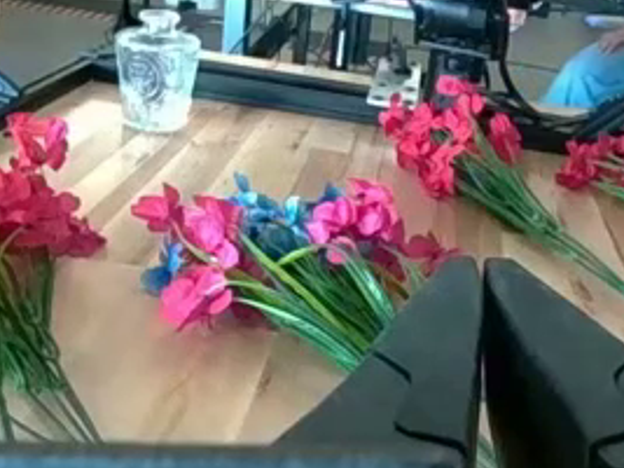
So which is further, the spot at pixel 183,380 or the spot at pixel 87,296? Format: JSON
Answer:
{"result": "spot at pixel 87,296"}
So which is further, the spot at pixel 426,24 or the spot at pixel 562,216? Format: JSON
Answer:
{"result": "spot at pixel 426,24"}
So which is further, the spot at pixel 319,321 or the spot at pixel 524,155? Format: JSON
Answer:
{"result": "spot at pixel 524,155"}
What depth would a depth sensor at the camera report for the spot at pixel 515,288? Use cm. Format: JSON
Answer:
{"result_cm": 9.0}
